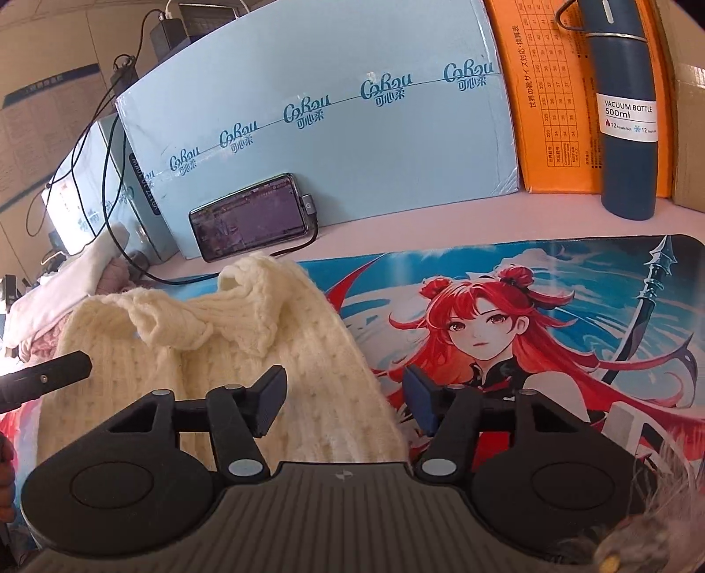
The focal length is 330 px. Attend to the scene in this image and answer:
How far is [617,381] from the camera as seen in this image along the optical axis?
121mm

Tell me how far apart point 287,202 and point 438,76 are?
0.22 m

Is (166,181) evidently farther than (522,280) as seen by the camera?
Yes

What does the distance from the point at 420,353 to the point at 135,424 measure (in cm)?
15.4

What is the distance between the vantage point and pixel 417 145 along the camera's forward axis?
1.054 ft

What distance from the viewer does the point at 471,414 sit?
76 mm

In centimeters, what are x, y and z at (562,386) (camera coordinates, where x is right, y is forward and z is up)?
(11.1, 13.3, -4.7)

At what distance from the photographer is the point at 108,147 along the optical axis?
0.38 m

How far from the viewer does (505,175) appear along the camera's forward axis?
0.32 meters

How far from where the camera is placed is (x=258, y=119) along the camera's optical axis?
1.070 ft

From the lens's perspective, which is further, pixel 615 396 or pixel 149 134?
pixel 149 134

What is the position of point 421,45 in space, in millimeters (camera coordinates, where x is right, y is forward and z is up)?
(79, 254, 248)

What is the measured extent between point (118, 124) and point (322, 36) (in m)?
0.36

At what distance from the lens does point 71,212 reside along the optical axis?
547 millimetres

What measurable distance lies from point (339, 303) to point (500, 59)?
0.992 ft

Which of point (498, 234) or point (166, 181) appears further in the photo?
point (166, 181)

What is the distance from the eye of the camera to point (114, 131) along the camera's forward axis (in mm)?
386
